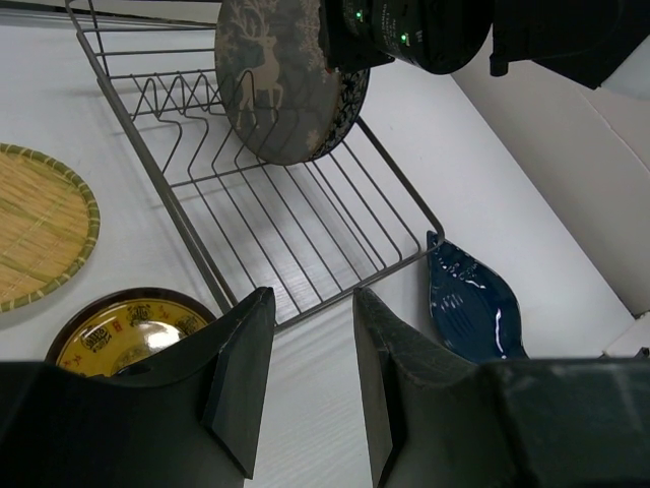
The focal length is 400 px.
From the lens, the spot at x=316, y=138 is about four hundred twenty-five millimetres away.
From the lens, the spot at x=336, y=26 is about two hundred ninety millimetres away.
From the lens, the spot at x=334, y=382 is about four hundred twenty millimetres away.
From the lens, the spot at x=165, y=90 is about five hundred twenty-four millimetres away.
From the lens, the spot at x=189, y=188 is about four hundred sixty-four millimetres away.
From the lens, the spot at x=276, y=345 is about four hundred fifteen millimetres away.
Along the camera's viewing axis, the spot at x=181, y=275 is four hundred ten millimetres out.
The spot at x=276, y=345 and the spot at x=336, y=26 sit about two hundred ninety-seven millimetres from each other.
